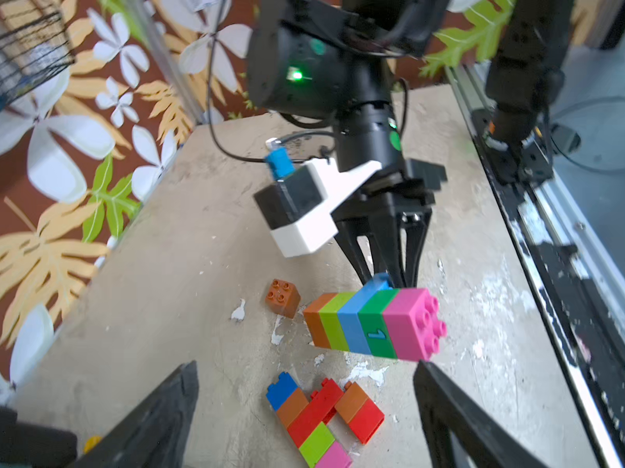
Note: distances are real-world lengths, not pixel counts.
- Work out how far the spot at (111, 348) is from the spot at (463, 117). No need to be exact.
- 741 millimetres
- Is the spot at (111, 348) more than 800 millimetres from where the picture was taken?
- No
- Does the spot at (443, 126) appear deeper in the image than the spot at (582, 419)?
- Yes
- How much further from the camera does the spot at (169, 190) appear to be than the spot at (12, 185)? No need to be exact.
- 222 millimetres
